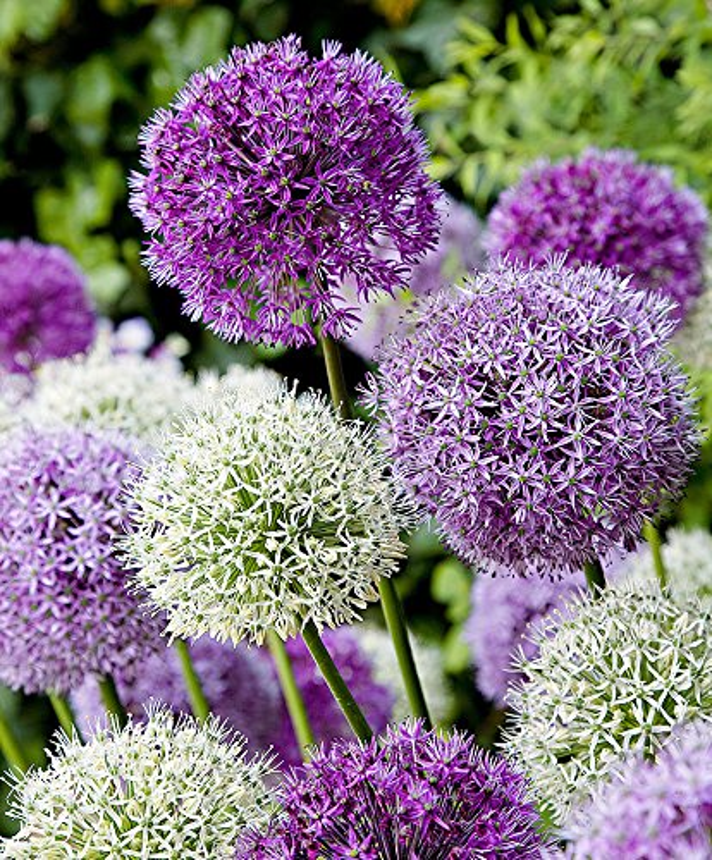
[request] What does the round flower globe seen at [537, 413] measure across (m)? Use a full sentence.
[reply] From the image, the width of the round flower globe seen at [537, 413] is estimated at 0.116 metres.
[request] Check whether the width of the white allium flower seen at [263, 518] is under 0.066 metres.
[reply] no
[request] I want to know how far the round flower globe seen at [537, 413] is from the green flower stem seen at [384, 583]. [m] Use a full sentence.
[reply] The distance of the round flower globe seen at [537, 413] from the green flower stem seen at [384, 583] is about 0.104 metres.
